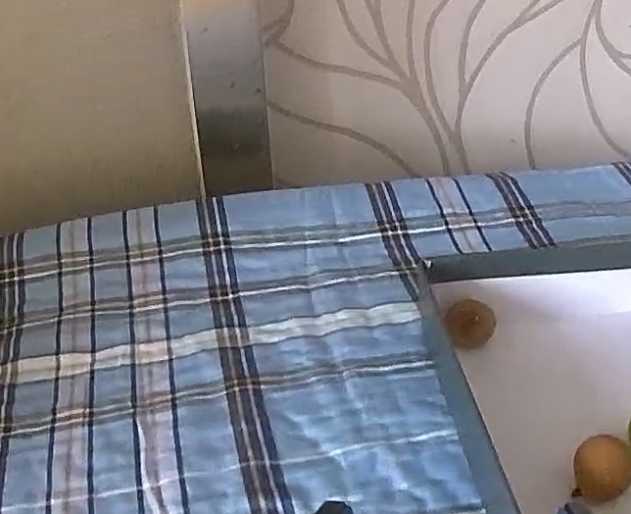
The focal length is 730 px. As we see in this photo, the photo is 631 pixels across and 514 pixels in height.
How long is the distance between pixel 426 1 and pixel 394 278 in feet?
0.864

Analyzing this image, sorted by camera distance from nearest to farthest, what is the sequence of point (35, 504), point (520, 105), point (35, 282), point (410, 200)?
point (35, 504), point (35, 282), point (410, 200), point (520, 105)

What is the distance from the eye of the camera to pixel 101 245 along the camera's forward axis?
16.63 inches

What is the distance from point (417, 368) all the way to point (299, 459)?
0.254ft

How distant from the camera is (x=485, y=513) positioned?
10.24 inches

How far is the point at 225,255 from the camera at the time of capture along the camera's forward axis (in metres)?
0.421

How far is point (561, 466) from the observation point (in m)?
0.273

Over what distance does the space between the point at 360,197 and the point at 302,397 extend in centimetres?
16.6

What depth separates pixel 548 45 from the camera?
23.01 inches

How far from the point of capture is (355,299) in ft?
1.286

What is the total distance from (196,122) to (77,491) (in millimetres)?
299

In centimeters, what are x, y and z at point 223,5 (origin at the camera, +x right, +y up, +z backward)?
(-6.6, 17.0, -47.5)

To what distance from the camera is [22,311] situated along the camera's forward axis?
1.296 feet

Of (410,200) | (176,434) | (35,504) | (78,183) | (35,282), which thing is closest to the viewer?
(35,504)

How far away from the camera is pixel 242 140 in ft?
1.718

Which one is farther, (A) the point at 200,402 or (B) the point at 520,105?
(B) the point at 520,105

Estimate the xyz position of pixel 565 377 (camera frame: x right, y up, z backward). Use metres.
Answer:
(0.114, -0.054, -0.319)

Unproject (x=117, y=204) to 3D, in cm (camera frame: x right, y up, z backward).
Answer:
(-15.1, 4.2, -54.2)

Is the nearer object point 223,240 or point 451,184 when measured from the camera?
point 223,240

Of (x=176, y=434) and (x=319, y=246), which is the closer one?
(x=176, y=434)

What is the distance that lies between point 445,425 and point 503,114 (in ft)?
1.249

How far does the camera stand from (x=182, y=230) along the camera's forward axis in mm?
430

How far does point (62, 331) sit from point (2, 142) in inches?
7.88
